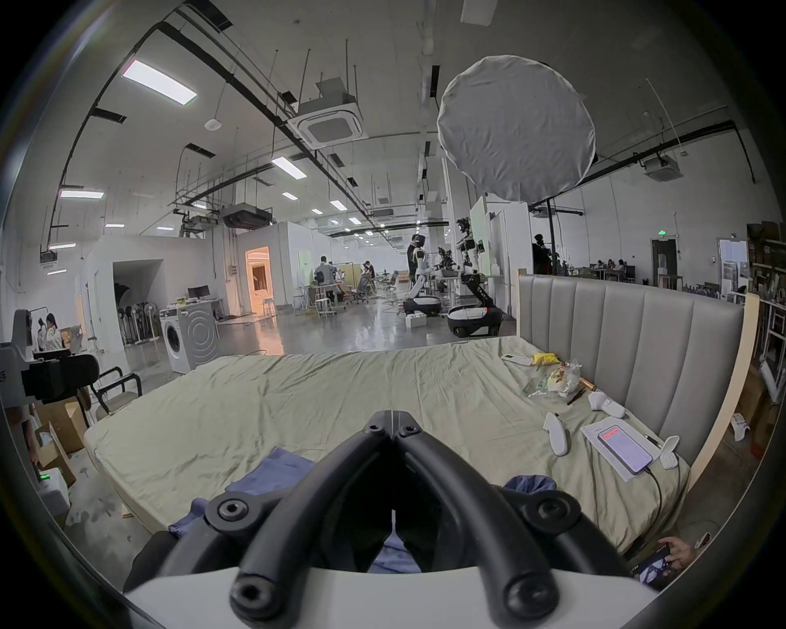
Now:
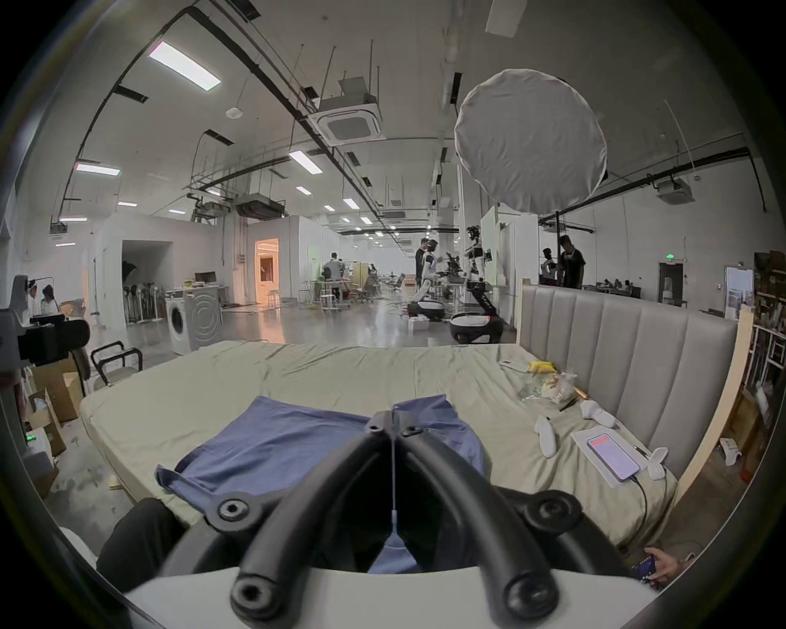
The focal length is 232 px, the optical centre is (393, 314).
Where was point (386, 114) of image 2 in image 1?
[366, 112]
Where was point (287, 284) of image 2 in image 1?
[281, 291]
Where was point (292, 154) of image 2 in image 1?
[275, 160]
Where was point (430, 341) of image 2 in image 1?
[428, 338]
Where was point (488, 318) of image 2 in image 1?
[485, 310]
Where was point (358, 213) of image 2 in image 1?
[346, 214]
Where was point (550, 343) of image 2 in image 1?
[552, 334]
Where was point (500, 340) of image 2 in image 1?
[499, 331]
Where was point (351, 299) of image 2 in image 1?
[346, 301]
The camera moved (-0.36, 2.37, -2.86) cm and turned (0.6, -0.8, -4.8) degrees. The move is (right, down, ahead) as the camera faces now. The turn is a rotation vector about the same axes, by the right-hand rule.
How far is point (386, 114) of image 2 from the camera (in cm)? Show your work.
In image 1: (366, 112)
Lens distortion: too large to triangulate
Depth ≈ 452.4 cm
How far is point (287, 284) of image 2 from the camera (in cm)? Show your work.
In image 1: (281, 291)
Lens distortion: too large to triangulate
Depth ≈ 719.5 cm
